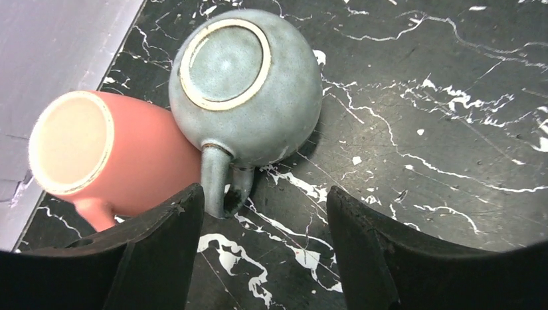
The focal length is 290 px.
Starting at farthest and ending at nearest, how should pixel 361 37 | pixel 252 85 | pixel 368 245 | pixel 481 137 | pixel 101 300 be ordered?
pixel 361 37, pixel 481 137, pixel 252 85, pixel 368 245, pixel 101 300

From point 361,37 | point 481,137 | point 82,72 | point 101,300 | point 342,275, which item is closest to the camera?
point 101,300

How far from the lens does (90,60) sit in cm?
28.7

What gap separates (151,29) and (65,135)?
7.02 inches

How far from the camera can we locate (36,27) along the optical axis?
237 mm

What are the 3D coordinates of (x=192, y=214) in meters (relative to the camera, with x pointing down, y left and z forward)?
(0.026, 0.036, 0.126)

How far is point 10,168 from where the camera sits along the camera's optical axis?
0.264 meters

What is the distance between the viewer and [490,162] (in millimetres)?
191

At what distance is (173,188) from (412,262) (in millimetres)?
165

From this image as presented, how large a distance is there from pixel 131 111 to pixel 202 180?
56 mm

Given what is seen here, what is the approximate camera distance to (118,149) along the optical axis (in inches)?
5.84

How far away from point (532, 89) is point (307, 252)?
0.189m

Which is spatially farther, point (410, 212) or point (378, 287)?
point (410, 212)

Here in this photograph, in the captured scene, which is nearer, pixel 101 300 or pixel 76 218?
pixel 101 300

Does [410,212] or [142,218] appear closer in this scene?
[142,218]

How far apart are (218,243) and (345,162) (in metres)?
0.117

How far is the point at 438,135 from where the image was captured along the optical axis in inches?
7.97

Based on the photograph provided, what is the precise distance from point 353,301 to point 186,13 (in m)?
0.283

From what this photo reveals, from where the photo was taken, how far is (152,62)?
277mm

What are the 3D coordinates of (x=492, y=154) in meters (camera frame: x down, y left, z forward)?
(0.000, -0.146, 0.192)

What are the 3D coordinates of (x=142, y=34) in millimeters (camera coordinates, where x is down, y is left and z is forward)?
(-122, 133, 287)

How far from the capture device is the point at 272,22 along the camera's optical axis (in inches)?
6.19

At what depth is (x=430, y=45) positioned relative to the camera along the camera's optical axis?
216 millimetres
